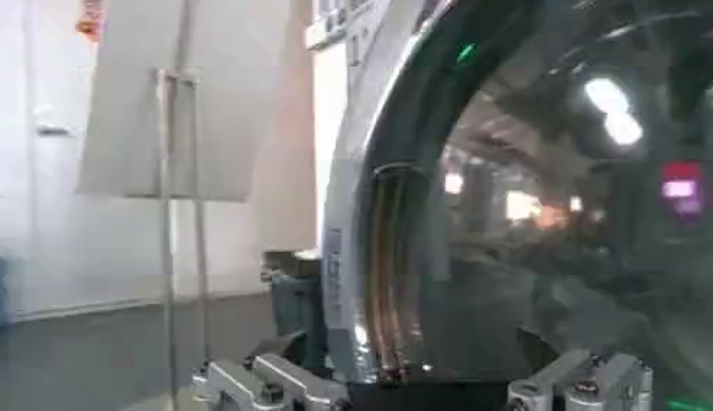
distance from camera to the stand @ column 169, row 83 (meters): 1.52
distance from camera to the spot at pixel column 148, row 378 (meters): 1.96
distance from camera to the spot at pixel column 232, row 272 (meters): 3.89
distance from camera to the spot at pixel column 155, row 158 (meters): 1.56
